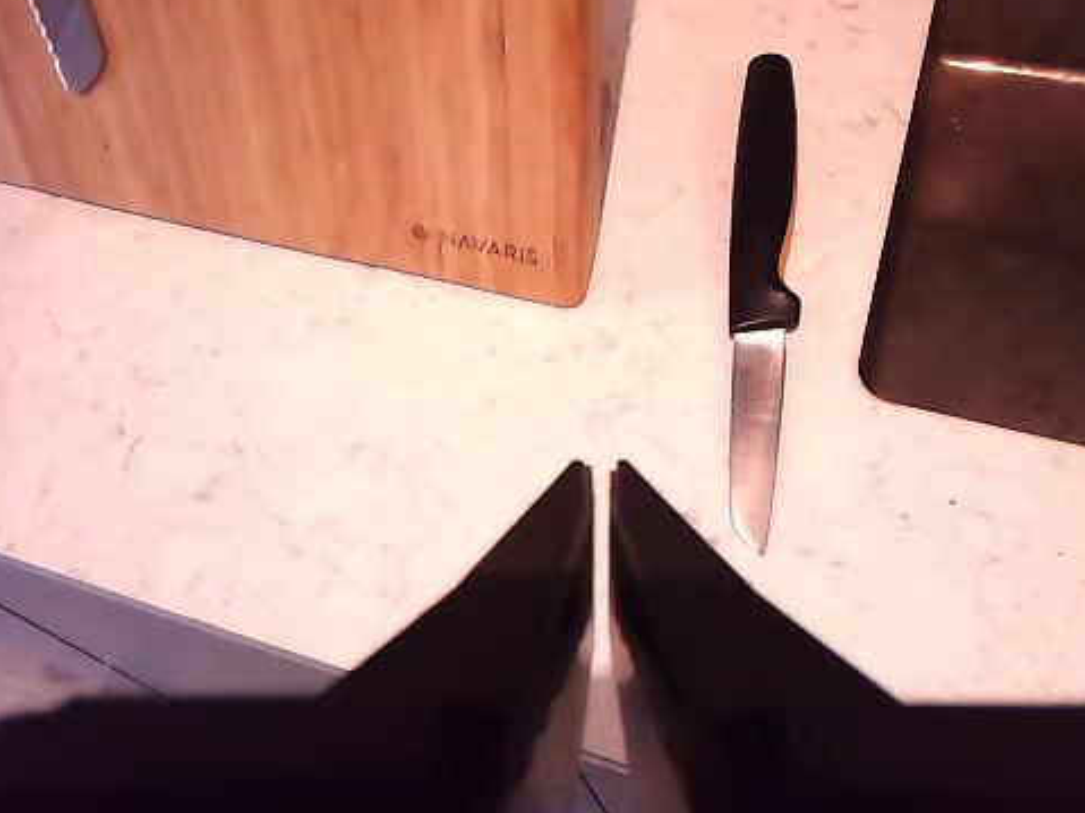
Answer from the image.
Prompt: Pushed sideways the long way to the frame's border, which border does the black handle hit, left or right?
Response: Left

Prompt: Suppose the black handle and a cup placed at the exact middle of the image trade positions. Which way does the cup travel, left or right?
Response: Right

